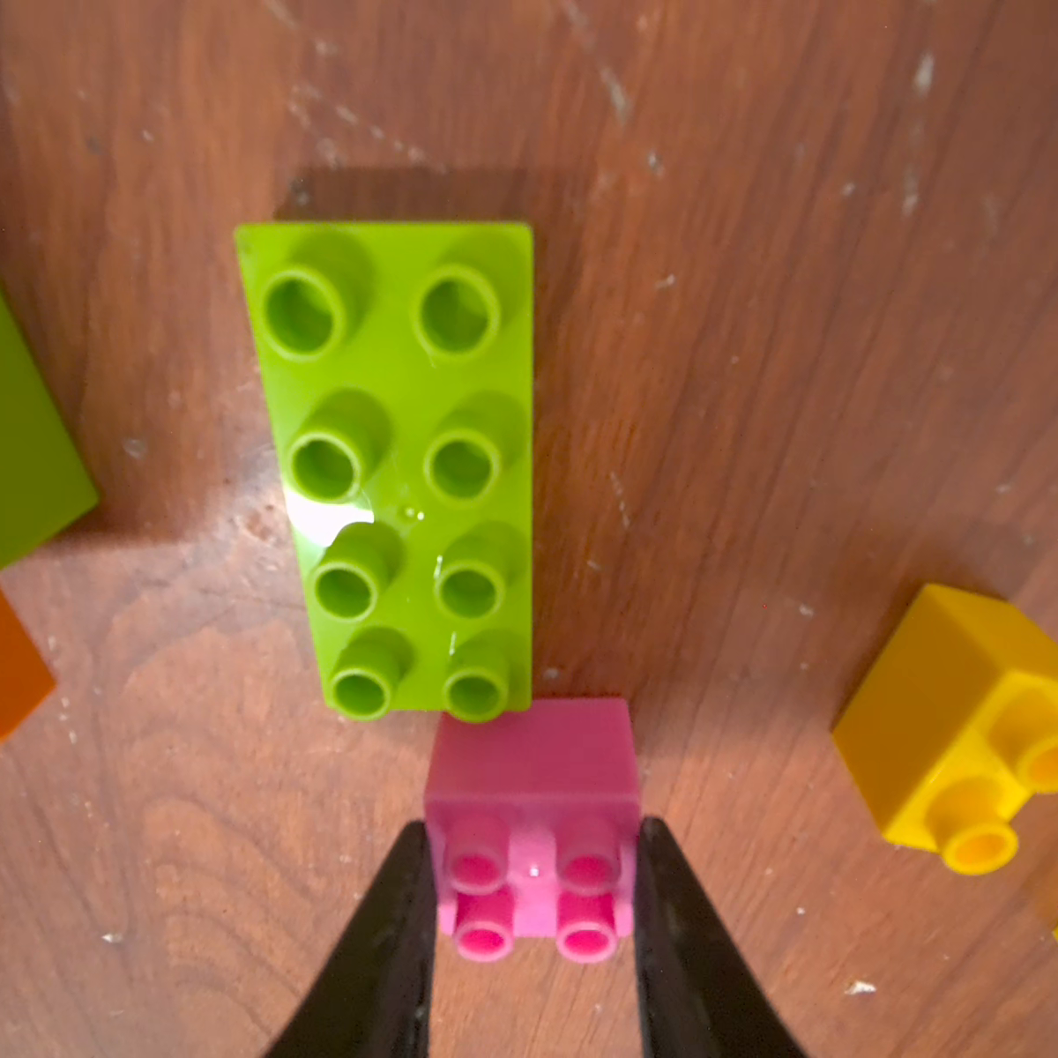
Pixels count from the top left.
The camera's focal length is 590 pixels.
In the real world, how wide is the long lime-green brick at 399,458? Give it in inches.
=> 1.1
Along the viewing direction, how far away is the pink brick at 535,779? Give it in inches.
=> 3.4
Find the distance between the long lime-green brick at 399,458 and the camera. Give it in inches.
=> 2.8
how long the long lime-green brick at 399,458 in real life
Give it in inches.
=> 2.2
